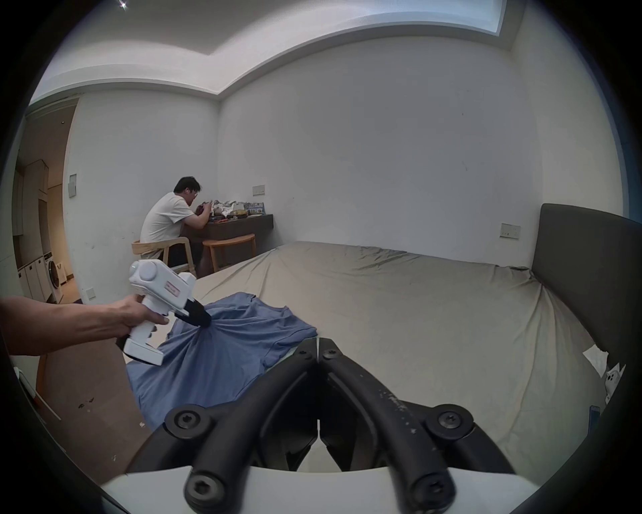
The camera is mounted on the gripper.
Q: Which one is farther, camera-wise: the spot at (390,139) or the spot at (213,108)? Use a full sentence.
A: Of the spot at (390,139) and the spot at (213,108), the one with the larger depth is the spot at (213,108).
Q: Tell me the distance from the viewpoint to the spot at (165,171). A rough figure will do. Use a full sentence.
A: In this image, the depth of the spot at (165,171) is roughly 57 inches.
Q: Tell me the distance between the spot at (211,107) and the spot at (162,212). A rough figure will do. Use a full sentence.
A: Taking depth into account, the spot at (211,107) and the spot at (162,212) are 67 inches apart.
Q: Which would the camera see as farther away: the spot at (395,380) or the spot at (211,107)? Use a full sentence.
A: Depth comparison of the spot at (395,380) and the spot at (211,107): the farther is the spot at (211,107).
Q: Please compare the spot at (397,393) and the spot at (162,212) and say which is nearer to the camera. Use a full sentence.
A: Weighing the spot at (397,393) against the spot at (162,212) for camera distance, the nearer is the spot at (397,393).
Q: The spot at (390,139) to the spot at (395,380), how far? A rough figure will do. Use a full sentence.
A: Between the spot at (390,139) and the spot at (395,380), the distance is 54 inches.
